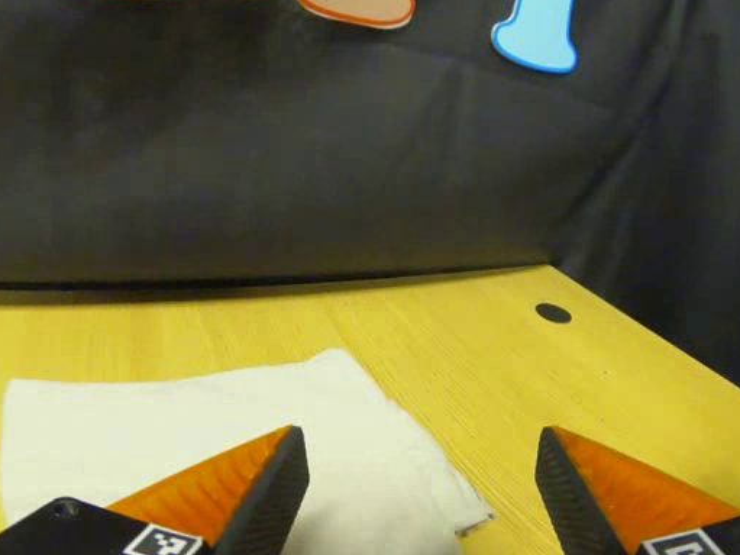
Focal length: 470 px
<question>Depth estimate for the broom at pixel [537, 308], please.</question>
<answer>I don't see any broom in this image.</answer>
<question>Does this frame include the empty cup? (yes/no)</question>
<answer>no</answer>
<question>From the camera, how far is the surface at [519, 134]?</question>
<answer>55.1 cm</answer>
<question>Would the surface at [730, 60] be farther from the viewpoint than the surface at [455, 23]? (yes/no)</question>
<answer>yes</answer>
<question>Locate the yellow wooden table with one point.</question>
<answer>[665, 390]</answer>
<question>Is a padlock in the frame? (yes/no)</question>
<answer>no</answer>
